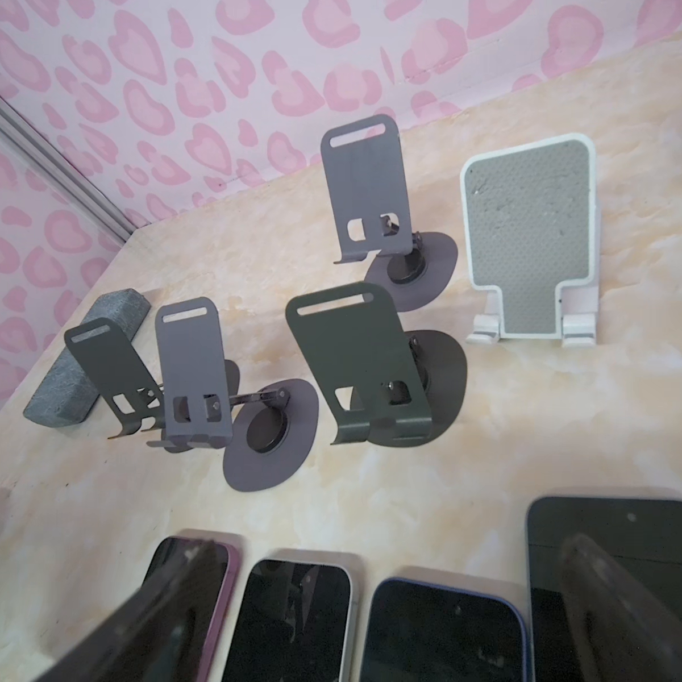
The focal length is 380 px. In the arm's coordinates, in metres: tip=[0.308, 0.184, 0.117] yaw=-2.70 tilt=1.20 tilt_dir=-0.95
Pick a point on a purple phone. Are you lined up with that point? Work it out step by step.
Purple phone: pixel (231, 552)
Where the gripper would land, going straight down: (481, 611)
Error right in the picture ~ -0.152 m
Error up in the picture ~ 0.038 m
Picture right, in the arm's axes = (cos(yaw), sin(yaw)) = (cos(-2.70), sin(-2.70)) = (-0.904, -0.427)
Picture up, in the arm's axes = (-sin(yaw), cos(yaw)) = (0.427, -0.904)
Move = error right * picture right + error up * picture up = -0.152 * (-0.904, -0.427) + 0.038 * (0.427, -0.904) = (0.154, 0.031) m
Goal = tip + move = (0.308, 0.184) + (0.154, 0.031) = (0.462, 0.215) m
Length of the move = sqrt(0.154**2 + 0.031**2) = 0.157 m
Lined up (within 0.02 m)? 0.157 >= 0.02, so no
